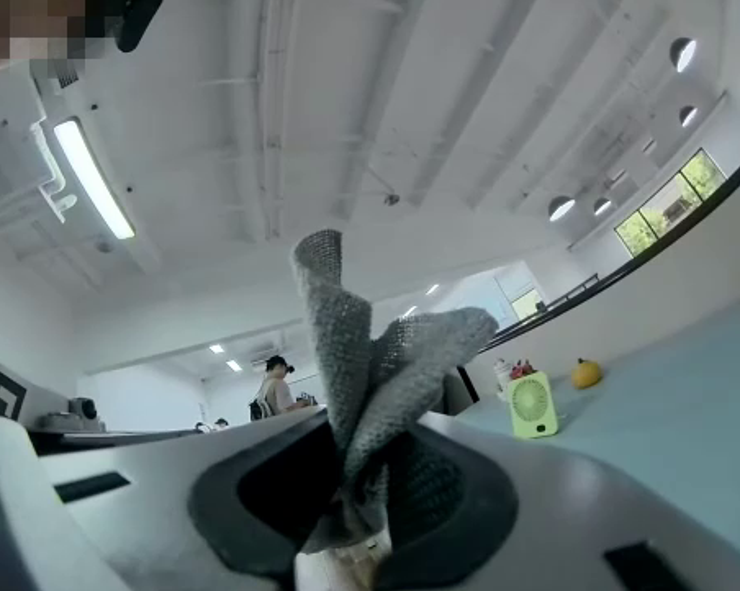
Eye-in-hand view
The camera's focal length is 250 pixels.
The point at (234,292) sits 279.6cm from the camera.
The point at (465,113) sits 273.3cm from the camera.
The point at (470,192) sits 449.3cm from the camera.
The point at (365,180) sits 319.5cm from the camera.
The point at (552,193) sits 484.3cm from the camera.
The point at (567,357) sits 79.9cm from the camera.
